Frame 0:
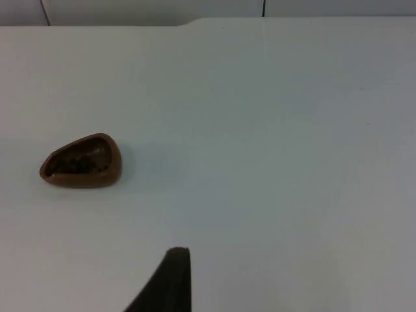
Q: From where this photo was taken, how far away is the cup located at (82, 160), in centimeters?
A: I'd estimate 50.6cm.
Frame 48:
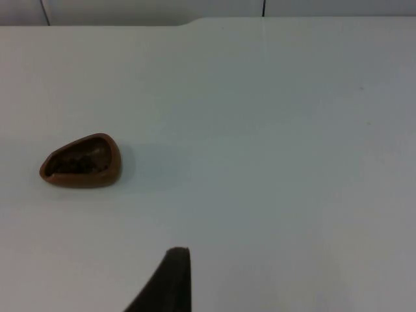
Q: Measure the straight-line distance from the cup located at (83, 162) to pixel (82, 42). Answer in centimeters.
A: It's about 28.0cm.
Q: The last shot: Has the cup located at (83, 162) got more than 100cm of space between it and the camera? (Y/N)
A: N
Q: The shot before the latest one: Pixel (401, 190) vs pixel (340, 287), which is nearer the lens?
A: Pixel (340, 287) is nearer the lens.
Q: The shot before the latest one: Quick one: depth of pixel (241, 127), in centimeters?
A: Roughly 54.6cm from the viewpoint.
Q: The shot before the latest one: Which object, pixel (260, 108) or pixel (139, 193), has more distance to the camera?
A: pixel (260, 108)
